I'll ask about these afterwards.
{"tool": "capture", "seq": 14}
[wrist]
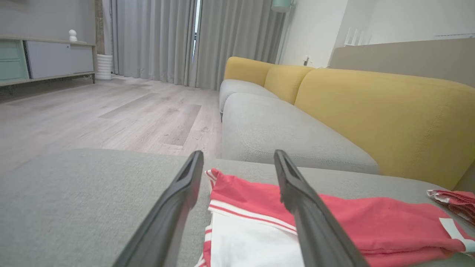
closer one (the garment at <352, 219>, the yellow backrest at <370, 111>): The garment.
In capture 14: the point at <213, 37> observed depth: 3.21 metres.
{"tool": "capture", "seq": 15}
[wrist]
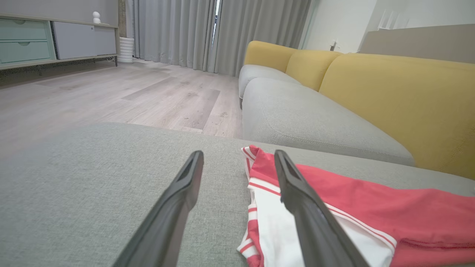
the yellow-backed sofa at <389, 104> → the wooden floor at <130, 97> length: 1.76 metres.
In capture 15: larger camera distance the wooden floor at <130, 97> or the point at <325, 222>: The wooden floor at <130, 97>.
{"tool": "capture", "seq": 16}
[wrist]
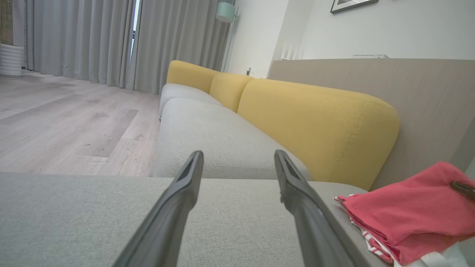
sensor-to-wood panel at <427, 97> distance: 0.69 metres.
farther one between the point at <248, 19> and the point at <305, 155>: The point at <248, 19>.
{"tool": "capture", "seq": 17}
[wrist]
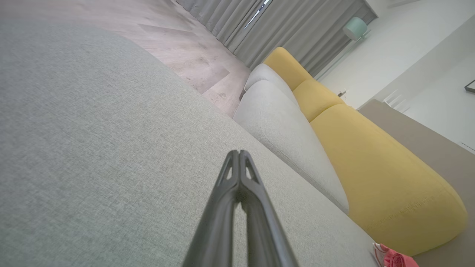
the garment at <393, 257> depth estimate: 0.39 metres.
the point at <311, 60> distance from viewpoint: 3.29 metres.
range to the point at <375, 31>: 2.59 metres.
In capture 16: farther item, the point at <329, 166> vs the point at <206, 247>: The point at <329, 166>.
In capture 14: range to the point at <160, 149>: 1.12 metres.
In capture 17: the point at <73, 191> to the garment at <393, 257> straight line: 0.58 metres.
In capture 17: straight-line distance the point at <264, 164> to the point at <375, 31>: 3.45 metres.
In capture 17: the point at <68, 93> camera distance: 0.18 metres.
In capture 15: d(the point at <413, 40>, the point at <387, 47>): 0.22 metres.
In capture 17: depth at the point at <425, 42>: 1.57 metres.
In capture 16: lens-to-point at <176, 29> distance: 3.03 metres.
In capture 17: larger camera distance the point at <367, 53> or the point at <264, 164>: The point at <367, 53>.
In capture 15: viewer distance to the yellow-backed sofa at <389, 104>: 0.81 metres.
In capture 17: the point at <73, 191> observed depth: 0.13 metres.
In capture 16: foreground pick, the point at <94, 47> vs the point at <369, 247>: The point at <369, 247>.
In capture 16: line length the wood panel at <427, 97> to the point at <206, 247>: 0.99 metres.
